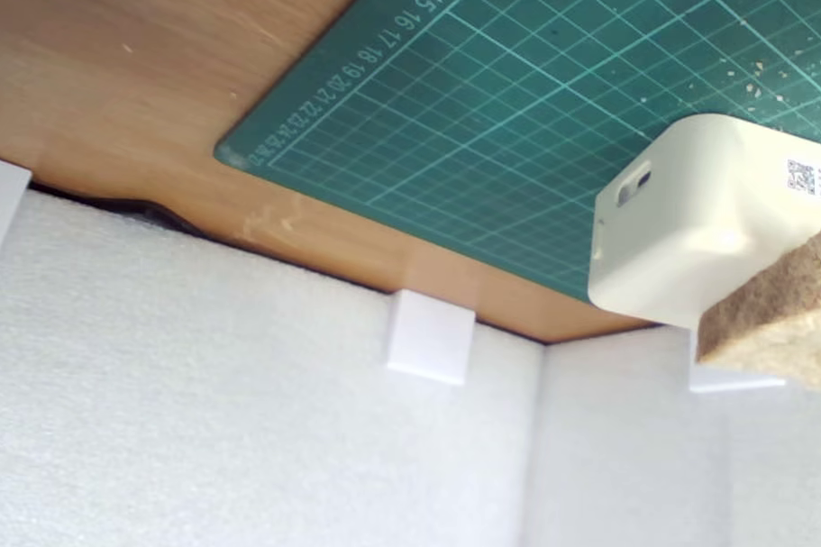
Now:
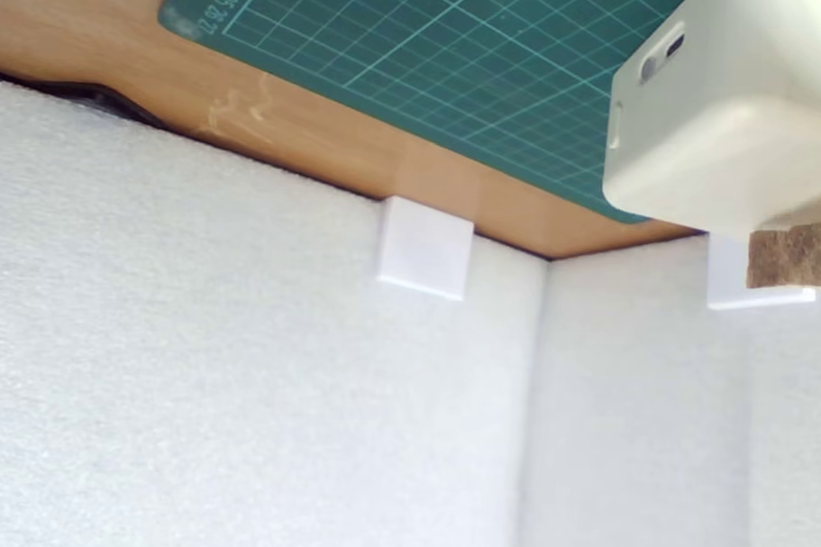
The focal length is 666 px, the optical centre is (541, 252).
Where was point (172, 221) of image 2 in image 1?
[205, 319]
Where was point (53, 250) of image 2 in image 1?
[99, 348]
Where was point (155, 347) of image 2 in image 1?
[185, 435]
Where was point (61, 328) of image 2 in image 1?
[103, 419]
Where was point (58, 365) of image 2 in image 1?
[98, 453]
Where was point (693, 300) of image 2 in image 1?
[674, 383]
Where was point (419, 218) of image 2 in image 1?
[426, 309]
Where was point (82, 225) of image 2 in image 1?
[126, 325]
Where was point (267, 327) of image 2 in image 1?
[285, 415]
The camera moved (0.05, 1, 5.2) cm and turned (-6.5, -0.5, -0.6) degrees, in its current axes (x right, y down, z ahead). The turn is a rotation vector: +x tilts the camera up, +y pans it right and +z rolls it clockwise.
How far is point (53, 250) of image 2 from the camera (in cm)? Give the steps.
Same point in image 1: (99, 348)
Lens distortion: small
With the camera's turn undone = (99, 348) rotated by (6.5, 0.5, 0.6) degrees = (111, 267)
Shift in x = 111 - 53 = 58 px
Pixels from centre = 111 - 541 = -430 px
Depth = (focal length × move right - pixels from centre × move ahead) / shift = (666 × 0.05 - (-430) × 5.2) / 58 = (33.3 - (-2236)) / 58 = 2269.3 / 58 = 39.1 cm
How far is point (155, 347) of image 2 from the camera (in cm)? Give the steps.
Same point in image 1: (185, 435)
Lens distortion: small
With the camera's turn undone = (185, 435) rotated by (6.5, 0.5, 0.6) degrees = (199, 352)
Shift in x = 199 - 155 = 44 px
Pixels from centre = 199 - 541 = -342 px
Depth = (focal length × move right - pixels from centre × move ahead) / shift = (666 × 0.05 - (-342) × 5.2) / 44 = (33.3 - (-1778.4)) / 44 = 1811.7 / 44 = 41.2 cm
